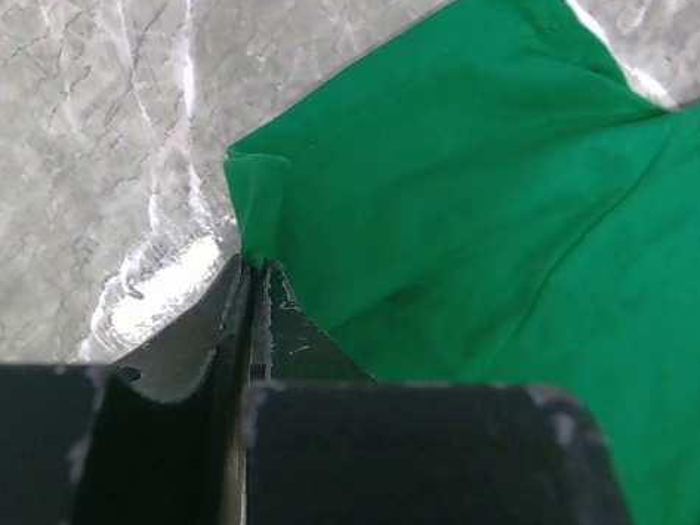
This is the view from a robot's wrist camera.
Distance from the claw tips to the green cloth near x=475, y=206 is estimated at 3.3 inches.
